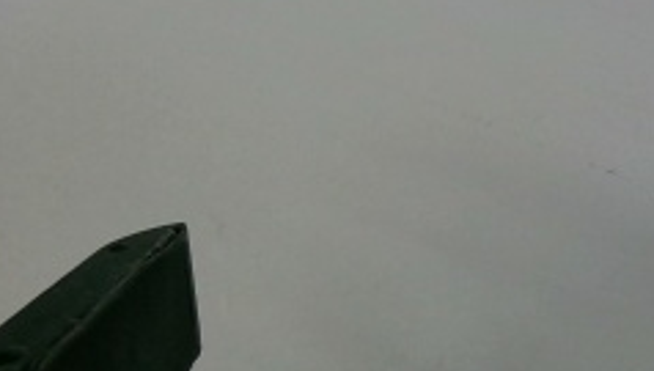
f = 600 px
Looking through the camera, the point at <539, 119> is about 191 mm away.
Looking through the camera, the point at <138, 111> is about 230 mm away.
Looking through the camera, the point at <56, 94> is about 245 mm away.
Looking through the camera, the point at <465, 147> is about 188 mm away.
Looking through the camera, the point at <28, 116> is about 238 mm away.
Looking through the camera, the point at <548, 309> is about 145 mm away.
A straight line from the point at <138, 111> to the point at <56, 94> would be 39 mm long.
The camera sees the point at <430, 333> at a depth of 147 mm.
